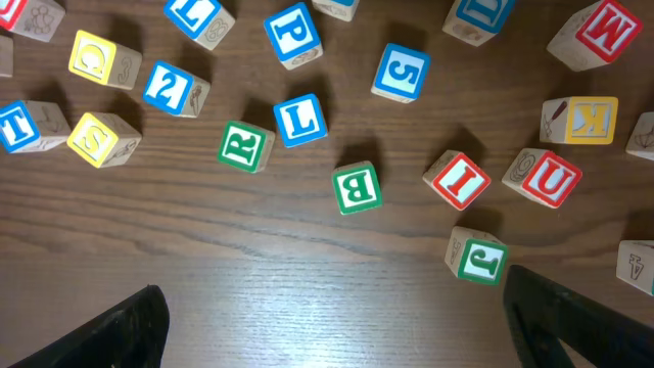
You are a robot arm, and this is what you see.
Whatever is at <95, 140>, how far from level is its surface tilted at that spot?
About 1°.
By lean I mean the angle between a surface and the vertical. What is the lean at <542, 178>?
About 90°.
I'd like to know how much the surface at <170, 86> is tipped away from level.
About 1°.
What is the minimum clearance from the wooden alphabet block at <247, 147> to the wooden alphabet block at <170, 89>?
About 1 inch.
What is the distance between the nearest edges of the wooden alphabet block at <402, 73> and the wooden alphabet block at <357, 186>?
About 2 inches.
